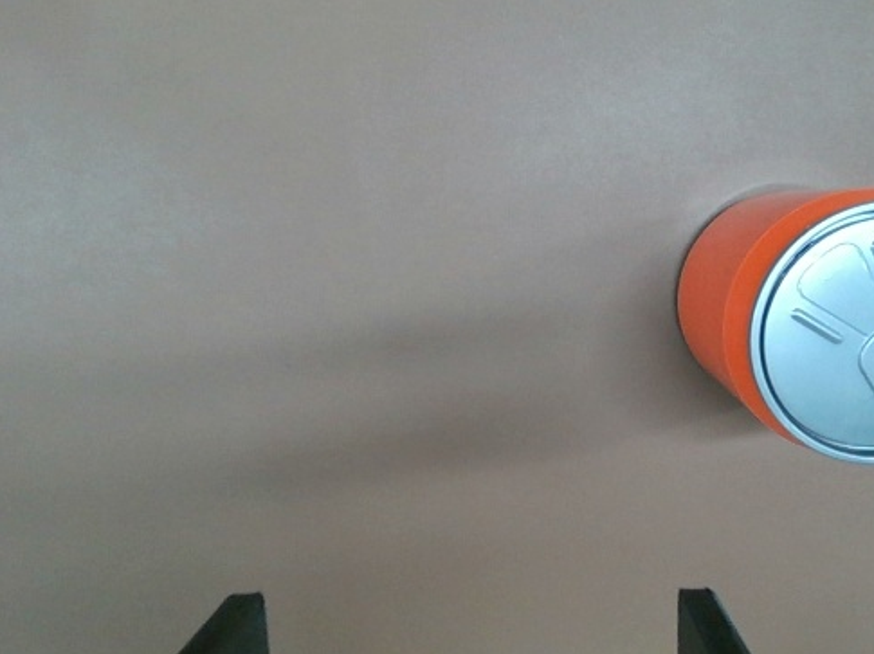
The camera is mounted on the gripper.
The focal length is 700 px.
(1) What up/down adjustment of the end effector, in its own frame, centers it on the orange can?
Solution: up: 5.0 cm
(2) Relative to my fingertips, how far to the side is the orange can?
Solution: right: 21.7 cm
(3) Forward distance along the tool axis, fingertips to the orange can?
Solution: about 26.0 cm
